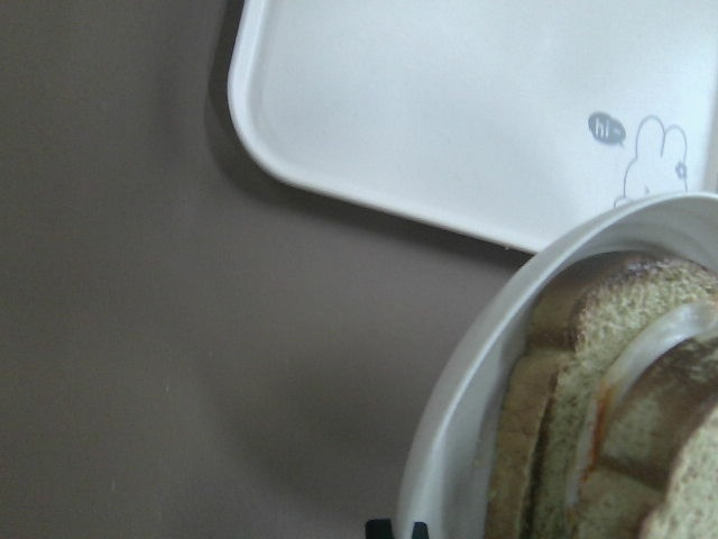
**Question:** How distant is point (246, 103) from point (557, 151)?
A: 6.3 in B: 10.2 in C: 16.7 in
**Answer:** A

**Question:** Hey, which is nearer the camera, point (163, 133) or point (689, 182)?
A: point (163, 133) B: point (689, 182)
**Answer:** A

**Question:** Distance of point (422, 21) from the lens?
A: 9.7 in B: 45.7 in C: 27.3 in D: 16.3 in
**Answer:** A

